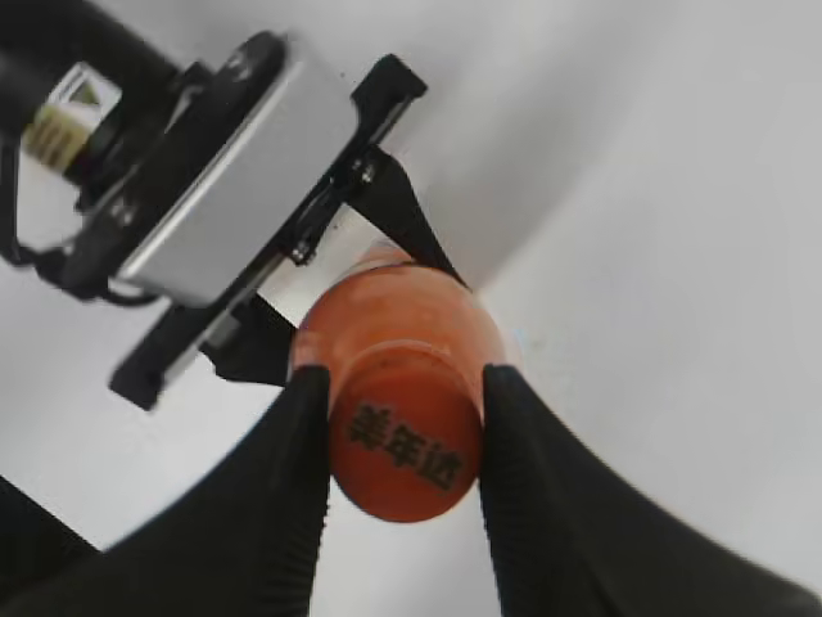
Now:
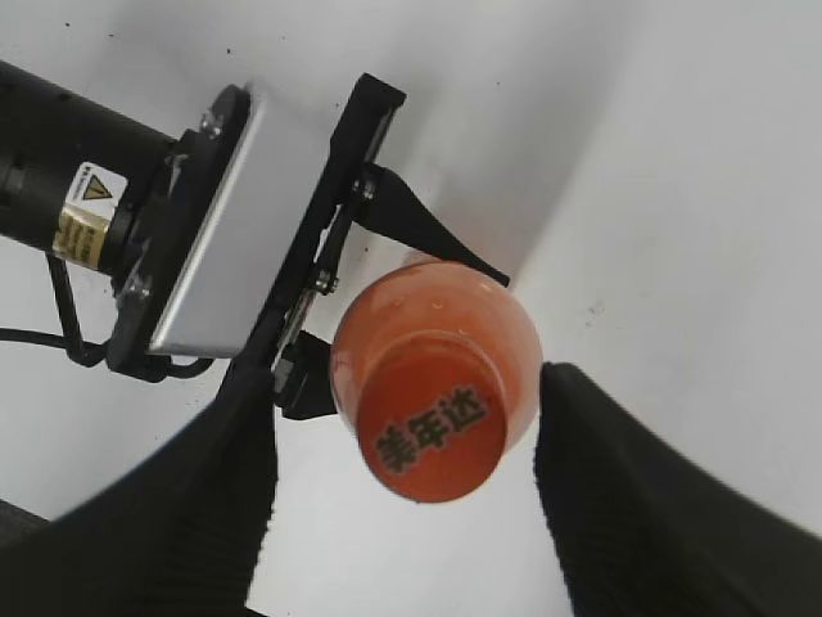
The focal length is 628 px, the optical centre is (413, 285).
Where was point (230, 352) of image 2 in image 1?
[198, 302]
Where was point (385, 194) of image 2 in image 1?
[384, 182]
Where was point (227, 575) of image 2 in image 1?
on the gripper
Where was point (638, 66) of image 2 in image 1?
[644, 121]
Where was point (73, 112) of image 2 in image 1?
[82, 5]
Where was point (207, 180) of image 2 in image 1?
[224, 121]
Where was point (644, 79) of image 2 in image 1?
[645, 135]
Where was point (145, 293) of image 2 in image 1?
[126, 219]
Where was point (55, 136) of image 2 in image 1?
[56, 26]
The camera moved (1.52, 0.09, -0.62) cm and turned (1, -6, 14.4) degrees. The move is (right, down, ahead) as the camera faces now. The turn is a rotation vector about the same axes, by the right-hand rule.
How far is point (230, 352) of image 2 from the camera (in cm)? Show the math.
Same point in image 1: (198, 302)
Lens distortion: small
With the camera's turn undone = (198, 302) rotated by (-1, 6, -14.4) degrees = (280, 356)
Disparity in x = 280 - 230 = 50 px
Pixels from centre = 280 - 413 = -133 px
Depth = (focal length × move right - pixels from centre × move ahead) / disparity = (628 × 1.52 - (-133) × (-0.62)) / 50 = (954.56 - 82.46) / 50 = 872.1 / 50 = 17.4 cm
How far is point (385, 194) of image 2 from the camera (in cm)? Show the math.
Same point in image 1: (384, 182)
Lens distortion: small
With the camera's turn undone = (384, 182) rotated by (-1, 6, -14.4) degrees = (426, 195)
Disparity in x = 426 - 385 = 41 px
Pixels from centre = 426 - 413 = 13 px
Depth = (focal length × move right - pixels from centre × move ahead) / disparity = (628 × 1.52 - 13 × (-0.62)) / 41 = (954.56 - (-8.06)) / 41 = 962.62 / 41 = 23.5 cm
